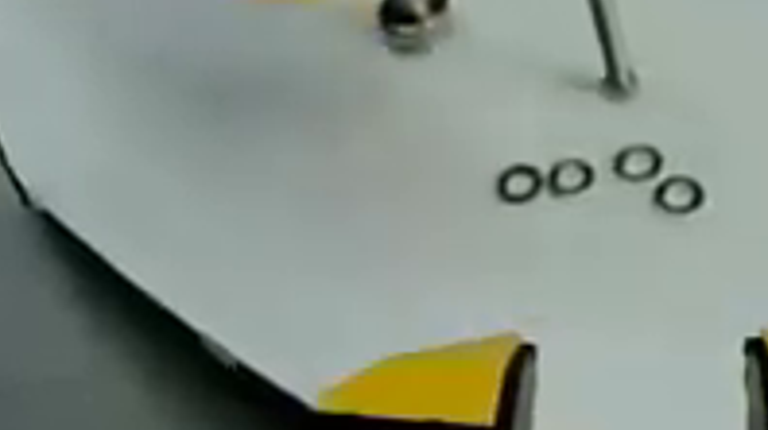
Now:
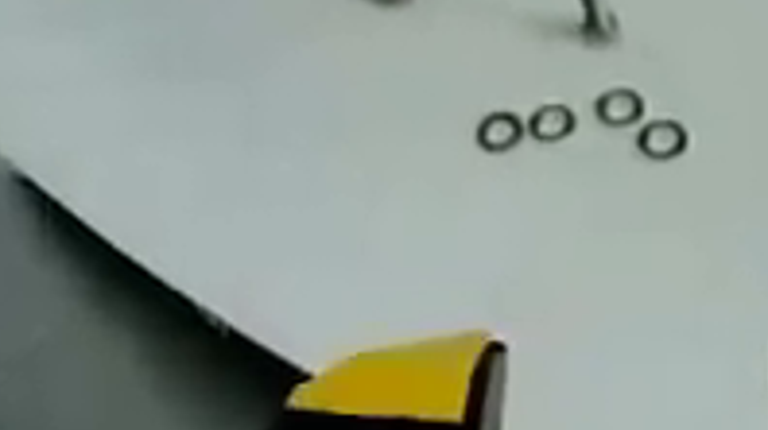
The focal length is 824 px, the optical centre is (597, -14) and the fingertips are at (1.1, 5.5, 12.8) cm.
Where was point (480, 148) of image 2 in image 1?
[500, 201]
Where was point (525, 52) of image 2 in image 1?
[546, 105]
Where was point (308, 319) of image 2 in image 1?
[314, 357]
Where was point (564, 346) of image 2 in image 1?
[580, 396]
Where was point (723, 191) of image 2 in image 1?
[739, 246]
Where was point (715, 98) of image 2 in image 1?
[734, 150]
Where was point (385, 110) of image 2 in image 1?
[405, 161]
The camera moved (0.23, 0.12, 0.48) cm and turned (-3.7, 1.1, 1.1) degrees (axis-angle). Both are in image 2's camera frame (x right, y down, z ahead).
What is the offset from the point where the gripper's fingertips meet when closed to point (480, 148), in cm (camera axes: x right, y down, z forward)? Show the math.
Match in image 1: (500, 201)
Lens distortion: small
Without the rotation = (500, 201) rotated by (3.7, -1.1, -1.1) degrees = (489, 147)
Parallax in x = 489 - 480 = 9 px, too small to triangulate
Estimated depth ≈ 31.9 cm
Right of the camera = (x - centre x) × depth / focal length = (480 - 597) × 31.9 / 824 = -4.5 cm
Down from the camera = (y - centre y) × depth / focal length = (148 - (-14)) × 31.9 / 824 = 6.3 cm
From the fingertips = (right, down, depth) - fingertips = (-4.5, 6.3, 31.9) - (1.1, 5.5, 12.8) = (-5.6, 0.8, 19.1) cm
Would the fingertips close on that exact spot? no
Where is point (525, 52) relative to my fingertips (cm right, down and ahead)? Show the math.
Match in image 1: (546, 105)
Lens distortion: small
Without the rotation = (546, 105) rotated by (3.7, -1.1, -1.1) degrees = (532, 52)
Parallax in x = 532 - 525 = 7 px, too small to triangulate
Estimated depth ≈ 35.2 cm
Right of the camera = (x - centre x) × depth / focal length = (525 - 597) × 35.2 / 824 = -3.1 cm
Down from the camera = (y - centre y) × depth / focal length = (52 - (-14)) × 35.2 / 824 = 2.8 cm
From the fingertips = (right, down, depth) - fingertips = (-3.1, 2.8, 35.2) - (1.1, 5.5, 12.8) = (-4.2, -2.7, 22.4) cm
Would the fingertips close on that exact spot? no
